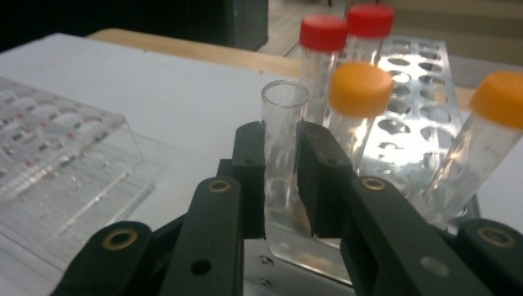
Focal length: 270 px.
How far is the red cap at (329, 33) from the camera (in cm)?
11.5
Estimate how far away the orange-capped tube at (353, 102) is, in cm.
9.4
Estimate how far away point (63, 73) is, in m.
0.372
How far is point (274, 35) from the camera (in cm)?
239.0
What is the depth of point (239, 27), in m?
1.600
